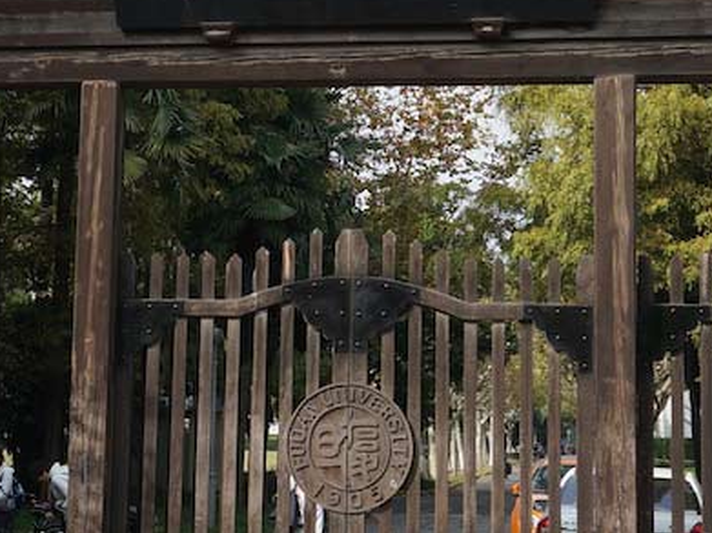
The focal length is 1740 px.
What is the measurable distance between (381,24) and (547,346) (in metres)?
1.51

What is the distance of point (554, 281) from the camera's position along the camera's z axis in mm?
7233

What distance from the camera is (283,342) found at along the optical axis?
736 cm

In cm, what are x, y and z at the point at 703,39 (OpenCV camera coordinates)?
(143, -94, 723)

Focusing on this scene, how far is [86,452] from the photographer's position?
24.2 feet

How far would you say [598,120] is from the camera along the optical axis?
289 inches

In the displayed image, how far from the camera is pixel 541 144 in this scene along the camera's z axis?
17.4 metres

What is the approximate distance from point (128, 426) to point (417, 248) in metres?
1.52

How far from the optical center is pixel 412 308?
7255mm

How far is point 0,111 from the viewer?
14.9m

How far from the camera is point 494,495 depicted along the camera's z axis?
7.22 meters

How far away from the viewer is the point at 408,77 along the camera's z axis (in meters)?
7.39

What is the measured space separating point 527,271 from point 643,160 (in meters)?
8.90

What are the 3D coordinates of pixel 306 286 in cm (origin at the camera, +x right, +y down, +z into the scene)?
(-21, 8, 732)

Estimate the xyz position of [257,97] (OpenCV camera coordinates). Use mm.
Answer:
(-1110, -1905, 19474)
